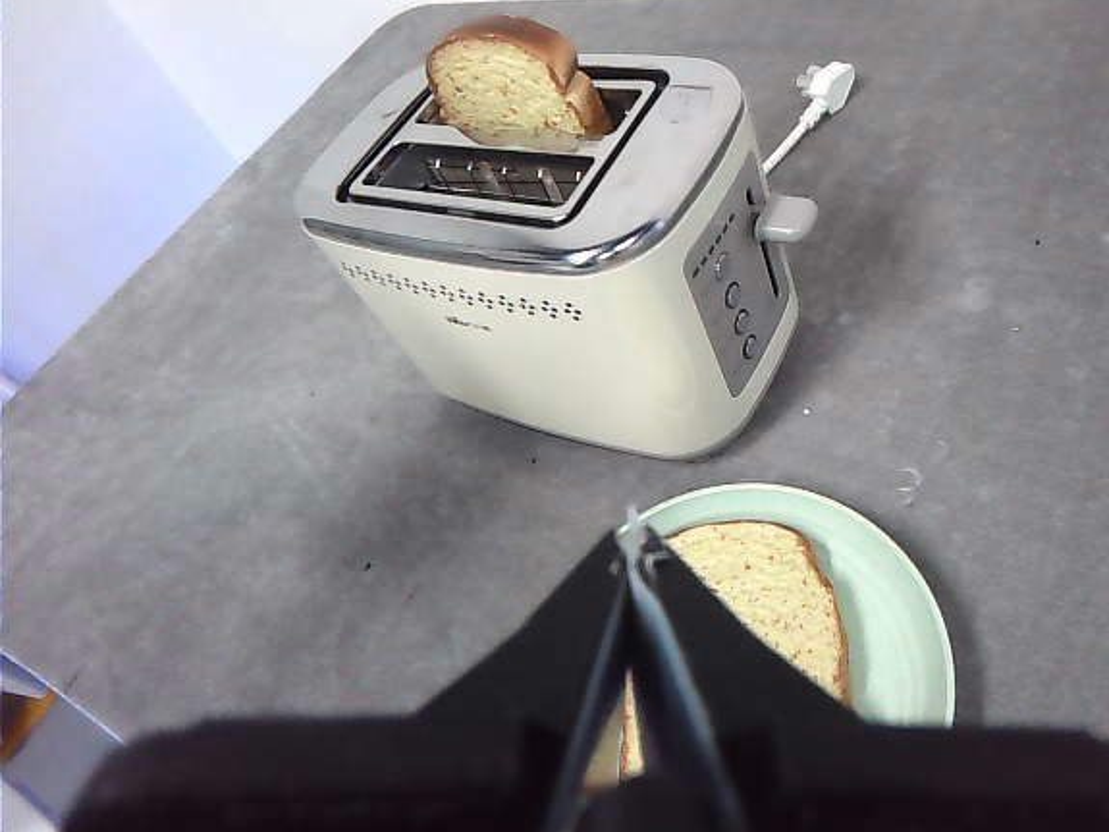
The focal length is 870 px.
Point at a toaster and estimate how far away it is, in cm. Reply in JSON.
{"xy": [598, 294], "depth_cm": 39.9}
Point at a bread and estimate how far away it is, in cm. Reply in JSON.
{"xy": [508, 82], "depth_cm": 46.2}
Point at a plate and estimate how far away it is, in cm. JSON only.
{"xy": [901, 670], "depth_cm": 40.4}
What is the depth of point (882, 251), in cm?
57.4
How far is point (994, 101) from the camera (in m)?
0.627
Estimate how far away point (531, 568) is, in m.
0.509
